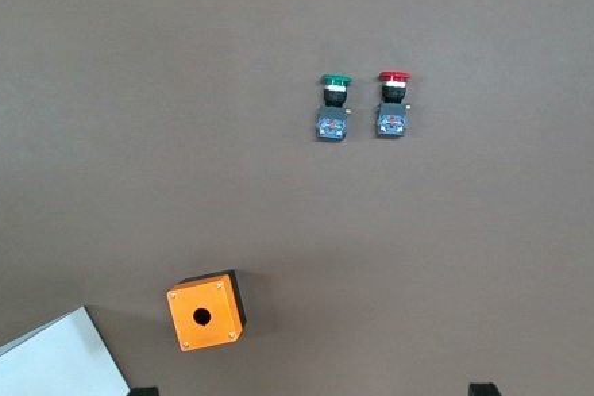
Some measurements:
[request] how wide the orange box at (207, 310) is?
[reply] 83 mm
